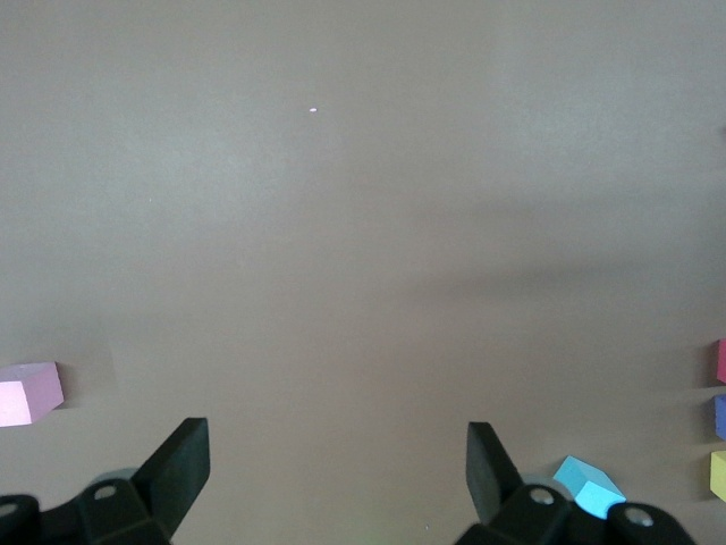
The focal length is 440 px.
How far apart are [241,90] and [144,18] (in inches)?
5.29

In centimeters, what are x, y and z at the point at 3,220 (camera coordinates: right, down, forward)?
(-46.3, -7.2, 55.7)

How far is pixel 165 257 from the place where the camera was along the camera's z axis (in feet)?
1.870

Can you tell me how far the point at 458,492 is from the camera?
64.7 cm

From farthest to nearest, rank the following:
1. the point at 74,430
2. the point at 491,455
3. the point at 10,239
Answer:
the point at 74,430, the point at 10,239, the point at 491,455

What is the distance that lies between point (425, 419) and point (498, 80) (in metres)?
0.456

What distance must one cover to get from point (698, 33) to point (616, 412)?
0.497 m

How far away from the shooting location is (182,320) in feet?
1.929

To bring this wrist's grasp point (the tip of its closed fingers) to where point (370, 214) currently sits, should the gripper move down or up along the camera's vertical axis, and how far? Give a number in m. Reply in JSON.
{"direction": "up", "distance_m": 0.143}

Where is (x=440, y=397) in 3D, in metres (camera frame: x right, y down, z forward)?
(0.104, 0.169, 0.616)

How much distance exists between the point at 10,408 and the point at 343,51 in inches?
23.68

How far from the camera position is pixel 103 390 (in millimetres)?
607

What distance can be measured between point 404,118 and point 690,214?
15.46 inches

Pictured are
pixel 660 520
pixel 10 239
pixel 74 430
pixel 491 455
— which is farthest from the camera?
pixel 74 430

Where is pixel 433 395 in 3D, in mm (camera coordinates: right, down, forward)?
(94, 165, 615)

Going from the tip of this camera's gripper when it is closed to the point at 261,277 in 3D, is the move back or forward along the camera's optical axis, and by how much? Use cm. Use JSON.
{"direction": "forward", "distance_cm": 41.3}

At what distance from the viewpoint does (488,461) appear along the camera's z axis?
122 millimetres

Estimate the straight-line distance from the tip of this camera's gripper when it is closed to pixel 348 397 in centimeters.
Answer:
46.3

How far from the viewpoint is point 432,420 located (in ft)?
2.044

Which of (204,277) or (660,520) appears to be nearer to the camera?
(660,520)

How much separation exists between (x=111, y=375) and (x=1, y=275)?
0.622ft

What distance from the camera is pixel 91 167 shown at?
1.788ft

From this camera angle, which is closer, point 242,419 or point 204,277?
point 204,277

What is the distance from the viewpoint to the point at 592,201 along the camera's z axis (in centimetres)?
56.3

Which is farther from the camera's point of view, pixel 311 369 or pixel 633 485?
pixel 633 485

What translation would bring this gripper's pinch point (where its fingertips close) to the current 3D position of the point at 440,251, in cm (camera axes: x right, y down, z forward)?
(10.7, -9.6, 40.9)

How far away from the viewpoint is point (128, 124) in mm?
535
